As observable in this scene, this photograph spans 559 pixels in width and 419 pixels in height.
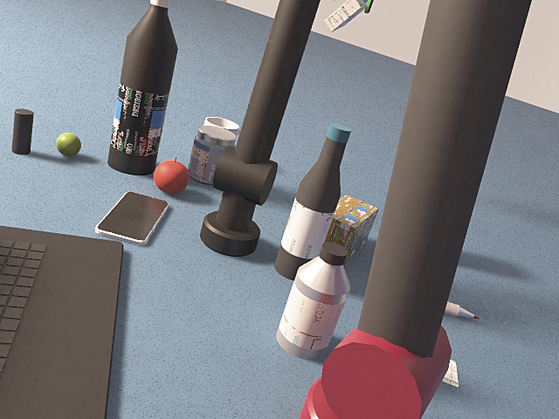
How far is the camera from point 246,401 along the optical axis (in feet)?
1.76

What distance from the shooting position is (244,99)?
1.78 m

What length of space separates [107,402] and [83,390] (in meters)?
0.03

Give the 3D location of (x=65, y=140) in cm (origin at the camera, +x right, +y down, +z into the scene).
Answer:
(-38.0, -12.4, 93.4)

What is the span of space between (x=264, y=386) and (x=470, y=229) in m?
0.80

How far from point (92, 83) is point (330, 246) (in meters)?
1.09

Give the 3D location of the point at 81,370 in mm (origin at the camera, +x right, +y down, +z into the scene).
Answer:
(-186, 152, 495)

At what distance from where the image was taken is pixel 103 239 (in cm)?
71.4

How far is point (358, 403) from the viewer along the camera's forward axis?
0.46 meters

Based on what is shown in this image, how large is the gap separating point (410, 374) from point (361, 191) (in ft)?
2.71

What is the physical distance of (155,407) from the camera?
49.6cm

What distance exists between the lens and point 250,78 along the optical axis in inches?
84.14

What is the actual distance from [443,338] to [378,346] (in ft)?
0.31

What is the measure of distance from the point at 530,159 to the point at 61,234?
2013 mm

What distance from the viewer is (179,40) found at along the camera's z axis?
254.6cm

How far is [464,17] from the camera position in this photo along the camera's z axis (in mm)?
370

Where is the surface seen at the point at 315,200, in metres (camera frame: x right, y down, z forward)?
(0.050, -0.013, 0.730)

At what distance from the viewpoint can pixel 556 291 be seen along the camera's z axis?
40.09 inches
